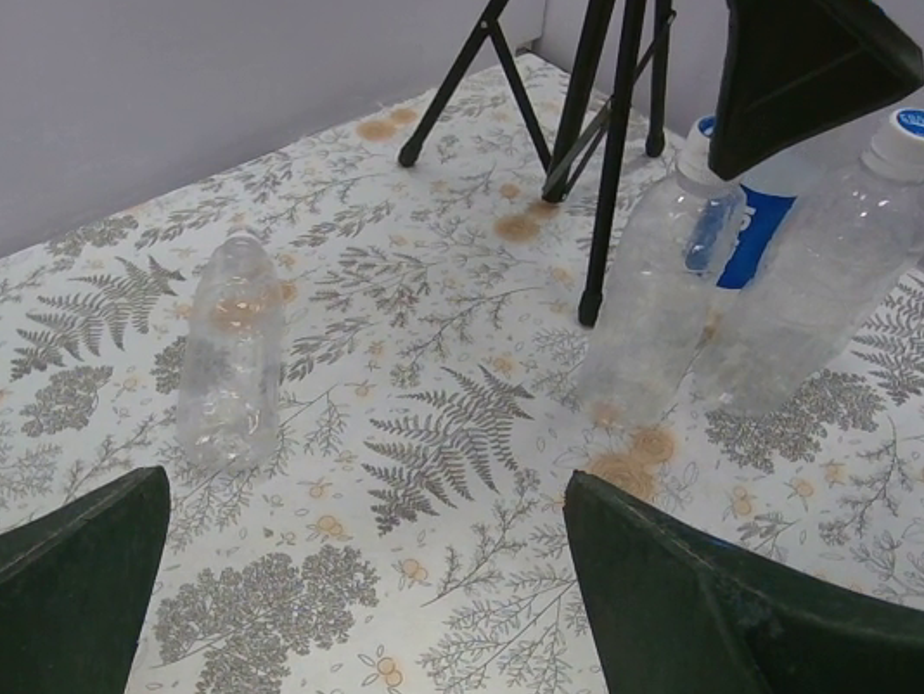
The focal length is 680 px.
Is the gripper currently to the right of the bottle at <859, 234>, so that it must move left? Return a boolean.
False
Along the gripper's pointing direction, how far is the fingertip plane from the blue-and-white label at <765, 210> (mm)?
280 millimeters
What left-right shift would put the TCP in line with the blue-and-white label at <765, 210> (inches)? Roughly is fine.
Right 10 inches
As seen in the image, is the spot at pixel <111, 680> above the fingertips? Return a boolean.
False
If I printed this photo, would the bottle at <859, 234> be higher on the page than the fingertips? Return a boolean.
True
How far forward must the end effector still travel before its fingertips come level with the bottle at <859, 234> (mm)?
218 millimeters
